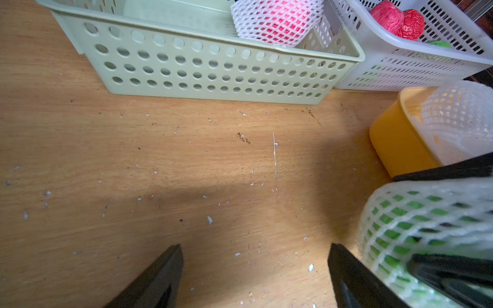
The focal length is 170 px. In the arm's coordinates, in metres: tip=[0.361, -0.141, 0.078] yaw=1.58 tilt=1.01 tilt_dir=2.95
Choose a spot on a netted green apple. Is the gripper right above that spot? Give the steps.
Netted green apple: pixel (416, 221)
Going straight down, the gripper lands at: (229, 256)
Error right in the image ≈ 0.097 m
Error up in the image ≈ 0.016 m
Image right, in the arm's axes = (cos(yaw), sin(yaw)) = (cos(1.58), sin(1.58)) = (-0.009, 1.000)
Image up, in the arm's axes = (-sin(yaw), cos(yaw)) = (-1.000, -0.009)
Move = error right · image right + error up · image up = 0.097 · (-0.009, 1.000) + 0.016 · (-1.000, -0.009) = (-0.017, 0.097) m
Target = tip + move = (0.361, -0.141) + (-0.017, 0.097) = (0.344, -0.044) m
Distance to move = √((-0.017)² + 0.097²) = 0.098 m
Lined up (within 0.02 m)? 0.098 ≥ 0.02, so no
